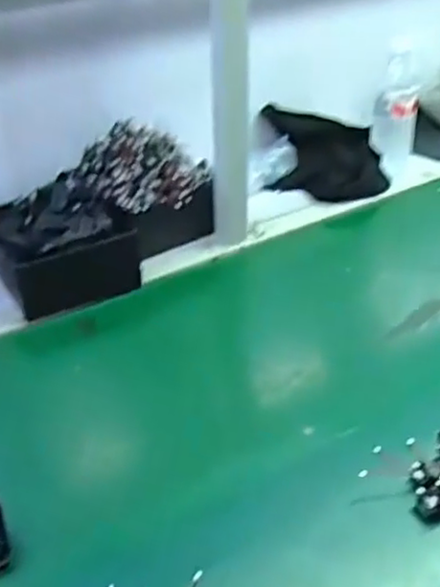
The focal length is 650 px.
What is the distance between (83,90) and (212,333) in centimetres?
55.2

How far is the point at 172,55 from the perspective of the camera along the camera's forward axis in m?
1.232

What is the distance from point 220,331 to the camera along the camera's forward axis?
106.0cm

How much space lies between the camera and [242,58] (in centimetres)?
92.2

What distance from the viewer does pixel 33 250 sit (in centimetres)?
89.7

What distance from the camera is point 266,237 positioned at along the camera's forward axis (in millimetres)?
1059

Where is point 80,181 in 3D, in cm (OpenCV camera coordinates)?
(-22.8, -17.9, 106.0)

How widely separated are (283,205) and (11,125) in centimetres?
52.2

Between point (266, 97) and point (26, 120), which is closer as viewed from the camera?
point (26, 120)

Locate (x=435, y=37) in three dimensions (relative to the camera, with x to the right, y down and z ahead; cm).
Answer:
(52.7, -62.8, 173.9)

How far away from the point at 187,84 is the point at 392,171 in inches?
16.12

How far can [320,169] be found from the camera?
120.4cm

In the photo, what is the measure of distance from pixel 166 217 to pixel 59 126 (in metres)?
0.379

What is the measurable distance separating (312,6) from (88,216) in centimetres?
88.5

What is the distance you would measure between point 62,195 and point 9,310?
18.4 centimetres

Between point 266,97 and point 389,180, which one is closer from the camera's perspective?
point 389,180

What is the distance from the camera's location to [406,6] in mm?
1672

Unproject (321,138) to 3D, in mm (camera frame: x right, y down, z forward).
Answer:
(181, -280, 1245)

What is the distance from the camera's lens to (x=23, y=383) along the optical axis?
84.3 centimetres

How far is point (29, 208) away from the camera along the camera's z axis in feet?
3.066

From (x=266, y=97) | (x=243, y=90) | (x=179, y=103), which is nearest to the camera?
(x=243, y=90)

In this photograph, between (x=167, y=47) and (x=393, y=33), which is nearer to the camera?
(x=167, y=47)

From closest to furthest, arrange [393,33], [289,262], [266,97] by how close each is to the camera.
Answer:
[289,262] → [266,97] → [393,33]
